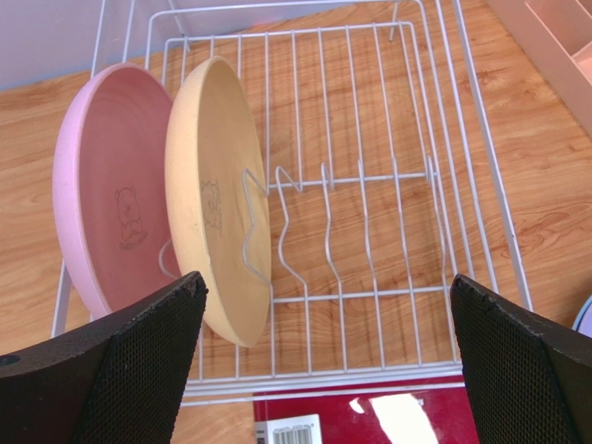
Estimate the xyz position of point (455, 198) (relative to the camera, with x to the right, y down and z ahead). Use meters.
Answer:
(0.154, -0.023, 0.402)

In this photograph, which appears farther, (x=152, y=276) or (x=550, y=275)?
(x=550, y=275)

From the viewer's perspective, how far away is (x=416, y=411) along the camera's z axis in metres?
0.343

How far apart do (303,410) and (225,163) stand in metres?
0.210

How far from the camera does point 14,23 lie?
440 millimetres

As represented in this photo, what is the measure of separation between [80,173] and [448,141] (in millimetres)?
340

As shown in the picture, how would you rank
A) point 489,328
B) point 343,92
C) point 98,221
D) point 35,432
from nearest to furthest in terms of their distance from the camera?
point 35,432 → point 489,328 → point 98,221 → point 343,92

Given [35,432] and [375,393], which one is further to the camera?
[375,393]

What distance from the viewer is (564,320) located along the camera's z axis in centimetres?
36.3

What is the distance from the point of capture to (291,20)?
515 millimetres

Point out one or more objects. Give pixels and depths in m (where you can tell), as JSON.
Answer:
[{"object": "pink plate", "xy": [104, 198], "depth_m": 0.282}, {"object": "rack", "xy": [376, 237], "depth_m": 0.406}, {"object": "tan-yellow plate", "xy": [208, 188]}]

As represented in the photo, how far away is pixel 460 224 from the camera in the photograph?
1.307 feet

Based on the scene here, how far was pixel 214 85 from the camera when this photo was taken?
290mm

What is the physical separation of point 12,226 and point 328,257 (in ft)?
1.029

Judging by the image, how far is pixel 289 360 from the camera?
37.0 centimetres

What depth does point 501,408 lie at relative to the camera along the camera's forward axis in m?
0.099

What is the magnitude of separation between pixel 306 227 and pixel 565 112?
1.012ft

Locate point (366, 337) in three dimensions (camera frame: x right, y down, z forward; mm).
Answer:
(63, 102, 372)
